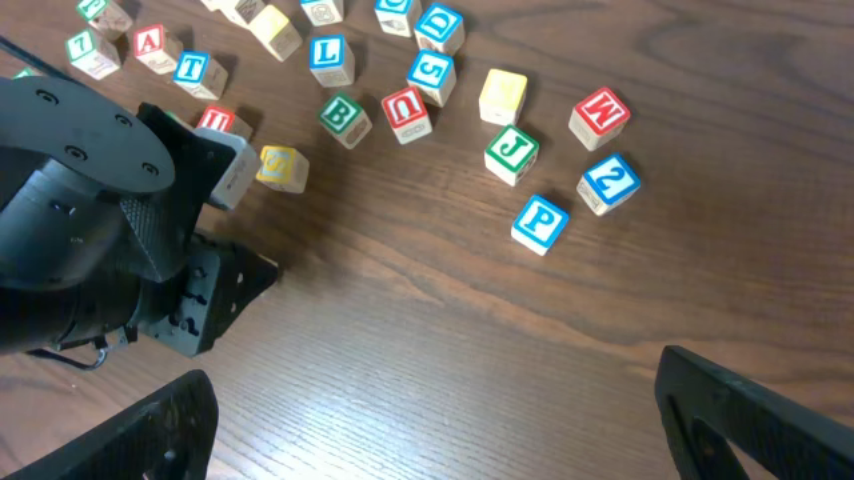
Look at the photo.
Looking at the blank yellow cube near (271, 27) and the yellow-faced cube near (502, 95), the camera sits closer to the yellow-faced cube.
